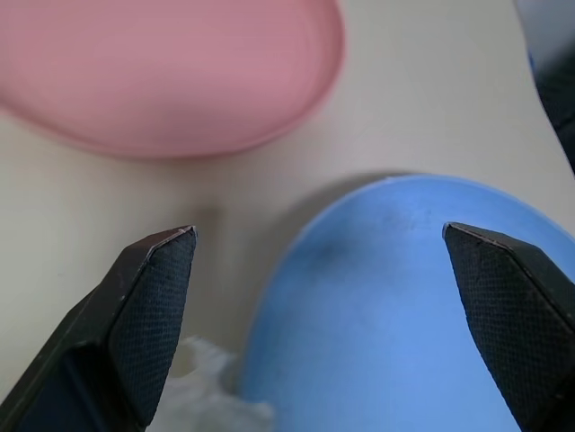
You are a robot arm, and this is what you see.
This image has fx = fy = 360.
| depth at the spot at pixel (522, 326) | 7 centimetres. |
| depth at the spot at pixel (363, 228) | 17 centimetres. |
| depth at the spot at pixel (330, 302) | 16 centimetres. |
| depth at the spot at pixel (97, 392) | 6 centimetres. |
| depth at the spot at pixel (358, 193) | 17 centimetres. |
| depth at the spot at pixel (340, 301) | 16 centimetres. |
